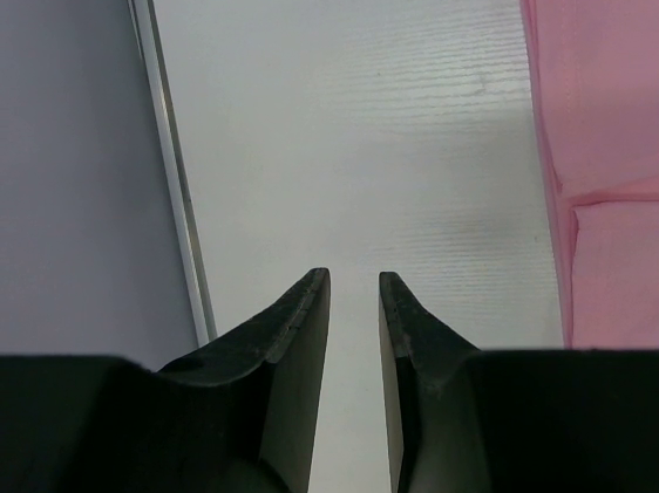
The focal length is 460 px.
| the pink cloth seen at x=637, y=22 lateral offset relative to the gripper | 13.2 cm to the right |
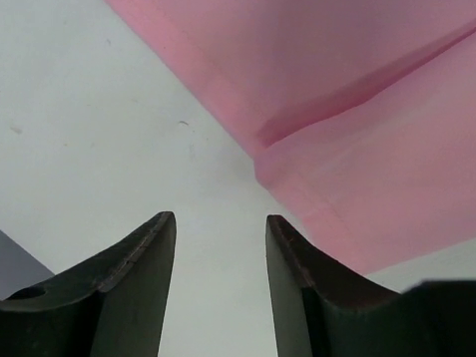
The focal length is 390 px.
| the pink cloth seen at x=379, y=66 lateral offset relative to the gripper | 6.8 cm to the right |
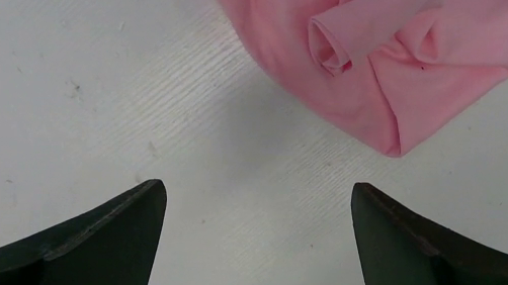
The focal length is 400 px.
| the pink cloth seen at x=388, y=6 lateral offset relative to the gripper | 7.5 cm to the right |
